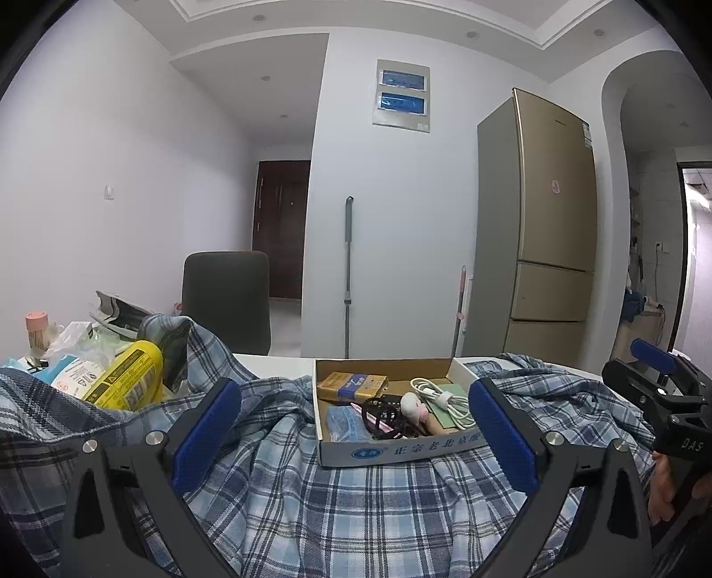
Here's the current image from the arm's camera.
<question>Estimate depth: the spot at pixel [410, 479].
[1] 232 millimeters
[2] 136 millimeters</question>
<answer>1</answer>
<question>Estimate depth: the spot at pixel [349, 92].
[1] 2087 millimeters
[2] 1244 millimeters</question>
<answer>2</answer>
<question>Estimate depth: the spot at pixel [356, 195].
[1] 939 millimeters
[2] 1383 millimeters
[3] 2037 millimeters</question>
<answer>2</answer>
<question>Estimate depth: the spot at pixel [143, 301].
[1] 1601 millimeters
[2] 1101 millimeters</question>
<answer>1</answer>
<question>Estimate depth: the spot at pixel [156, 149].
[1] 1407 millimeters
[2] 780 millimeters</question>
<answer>1</answer>
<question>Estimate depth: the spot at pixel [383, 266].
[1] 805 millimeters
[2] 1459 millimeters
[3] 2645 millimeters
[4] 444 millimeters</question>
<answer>2</answer>
